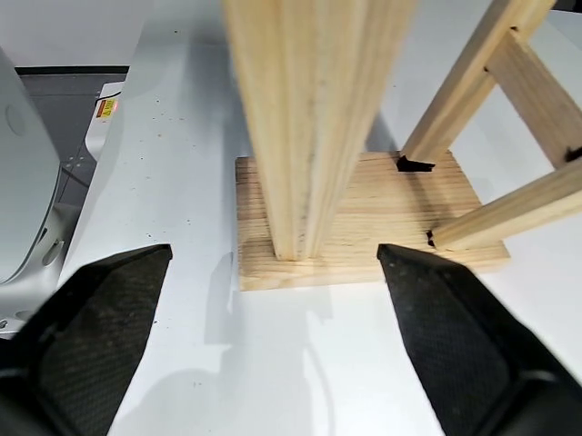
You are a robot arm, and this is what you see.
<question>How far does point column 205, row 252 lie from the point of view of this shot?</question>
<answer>24.8 cm</answer>
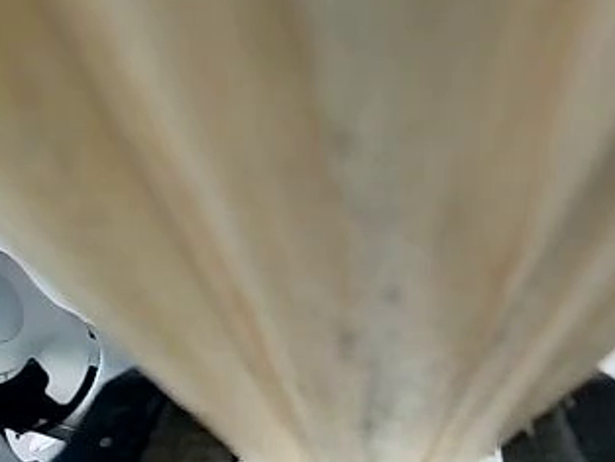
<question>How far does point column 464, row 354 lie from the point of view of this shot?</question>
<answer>6.0 cm</answer>
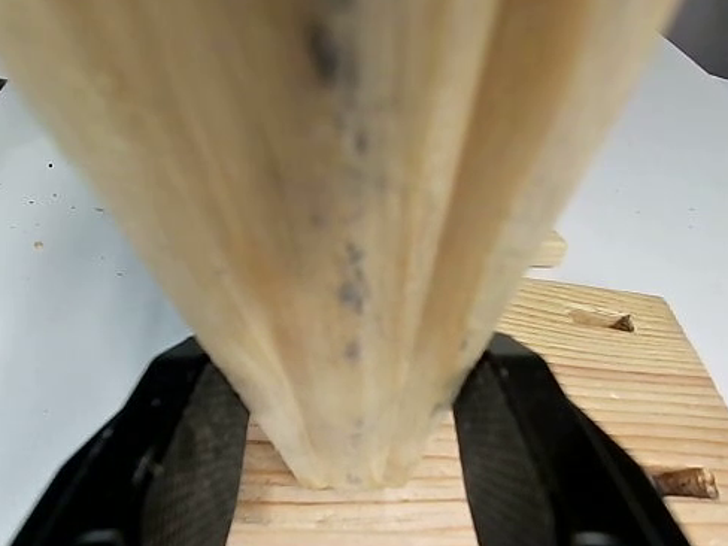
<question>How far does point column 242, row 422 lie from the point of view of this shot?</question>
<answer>8.1 cm</answer>
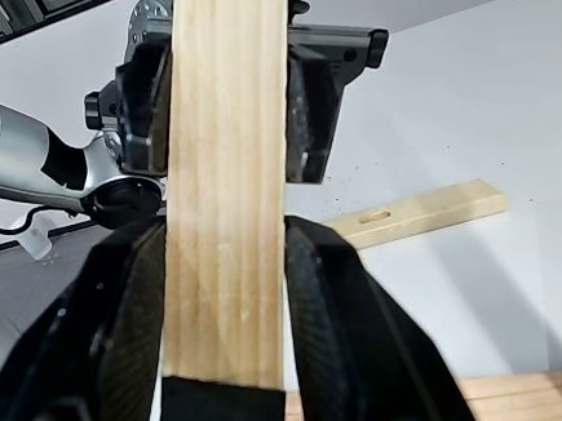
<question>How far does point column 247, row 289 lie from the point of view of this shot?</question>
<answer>9.1 cm</answer>
